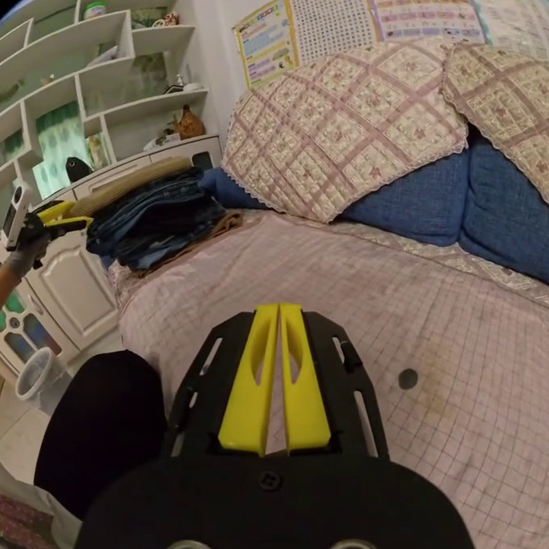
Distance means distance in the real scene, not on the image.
Q: I'm wondering how far point 299,215 is from point 396,438.
A: 723 millimeters
Q: How far back from point 337,182 is point 141,163 along the optical axis?
A: 599 millimeters
Q: Quick one: point 396,438 or point 347,285, which is farther out from the camera?
A: Point 347,285
